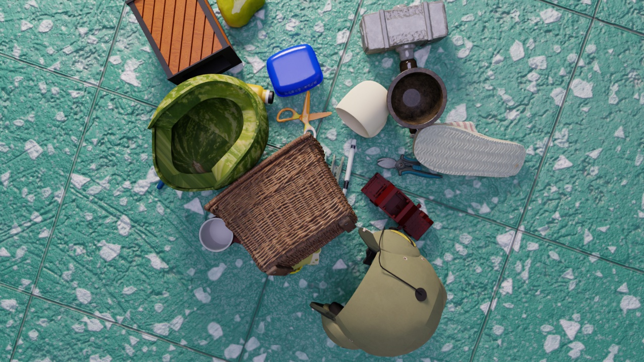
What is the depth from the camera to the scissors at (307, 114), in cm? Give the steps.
Opposite edges: (278, 112), (316, 137)
Physical size across the view: about 10.1 cm
Size in the image = sqrt((316 - 278)^2 + (137 - 112)^2) = 45 px
Focal length: about 460 px
Distance = focal length * physical size / size in the image = 460 * 10.1 / 45 = 103.2 cm
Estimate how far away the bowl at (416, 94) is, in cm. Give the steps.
Opposite edges: (416, 67), (416, 129)
Physical size across the view: about 12.9 cm
Size in the image = 129 - 67 = 62 px
Distance = focal length * physical size / size in the image = 460 * 12.9 / 62 = 95.7 cm
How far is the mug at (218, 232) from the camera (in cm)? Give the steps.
Opposite edges: (204, 221), (226, 249)
Physical size across the view: about 7.6 cm
Size in the image = sqrt((226 - 204)^2 + (249 - 221)^2) = 36 px
Distance = focal length * physical size / size in the image = 460 * 7.6 / 36 = 97.1 cm
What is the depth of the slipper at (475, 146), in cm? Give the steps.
Opposite edges: (412, 146), (525, 151)
Physical size across the view: about 24.5 cm
Size in the image = sqrt((525 - 412)^2 + (151 - 146)^2) = 113 px
Distance = focal length * physical size / size in the image = 460 * 24.5 / 113 = 99.7 cm
